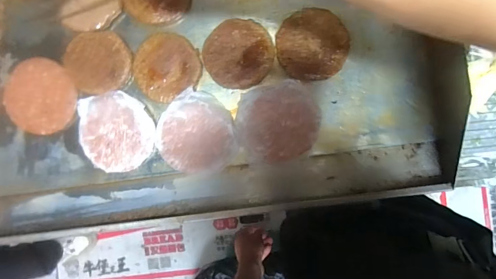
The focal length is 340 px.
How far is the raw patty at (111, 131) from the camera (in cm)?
48.2
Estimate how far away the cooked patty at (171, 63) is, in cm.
47.5
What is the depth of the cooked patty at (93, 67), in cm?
48.9
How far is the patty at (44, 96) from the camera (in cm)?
49.1
